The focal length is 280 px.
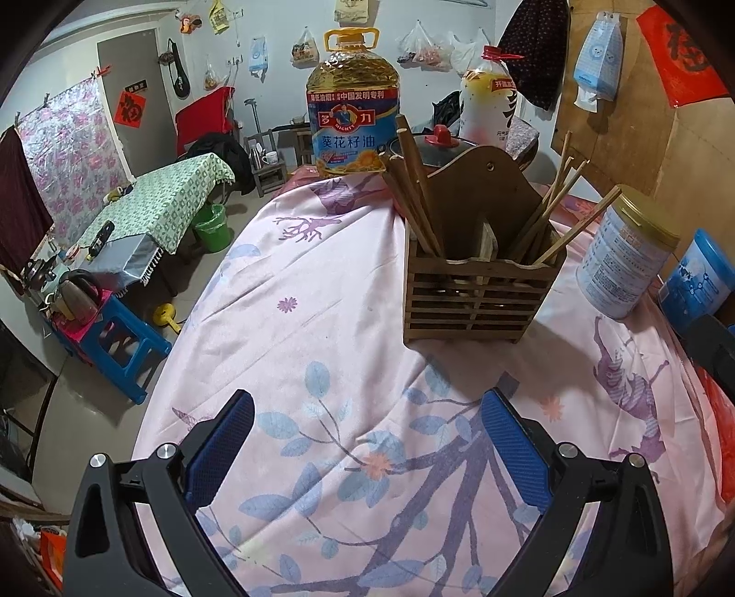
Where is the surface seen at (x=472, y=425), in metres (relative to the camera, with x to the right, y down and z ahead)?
(0.101, 0.110, 0.247)

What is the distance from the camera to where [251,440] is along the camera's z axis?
242 mm

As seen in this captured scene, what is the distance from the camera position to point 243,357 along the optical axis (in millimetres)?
301

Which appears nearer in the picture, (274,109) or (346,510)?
(346,510)

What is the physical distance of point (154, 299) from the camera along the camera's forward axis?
1400 millimetres

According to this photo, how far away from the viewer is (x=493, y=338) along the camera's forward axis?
0.300 meters

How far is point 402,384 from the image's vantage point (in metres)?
0.278

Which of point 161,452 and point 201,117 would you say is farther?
point 201,117

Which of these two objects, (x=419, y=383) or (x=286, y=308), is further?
(x=286, y=308)

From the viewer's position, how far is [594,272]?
1.047 feet

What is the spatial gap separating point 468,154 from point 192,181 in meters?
1.679

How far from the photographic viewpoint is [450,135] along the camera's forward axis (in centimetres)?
35.2

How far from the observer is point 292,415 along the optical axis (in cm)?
26.0

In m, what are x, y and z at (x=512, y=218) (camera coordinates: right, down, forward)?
(0.139, -0.091, 0.237)

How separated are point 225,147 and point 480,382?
239.2cm

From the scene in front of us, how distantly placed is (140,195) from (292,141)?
1.418 meters

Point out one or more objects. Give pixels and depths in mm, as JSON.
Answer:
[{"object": "pink flowered tablecloth", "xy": [322, 322], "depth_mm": 330}, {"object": "slatted wooden utensil holder", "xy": [478, 294], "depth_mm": 246}]

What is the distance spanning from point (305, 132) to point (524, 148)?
1.912m
